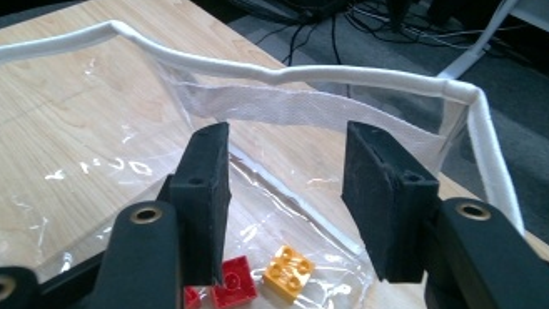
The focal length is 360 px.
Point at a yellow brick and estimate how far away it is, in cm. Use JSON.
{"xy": [286, 268], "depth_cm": 28.7}
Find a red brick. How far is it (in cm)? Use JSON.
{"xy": [234, 283], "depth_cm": 27.4}
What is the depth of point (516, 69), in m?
1.725
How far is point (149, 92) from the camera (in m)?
0.415
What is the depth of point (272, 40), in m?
1.615
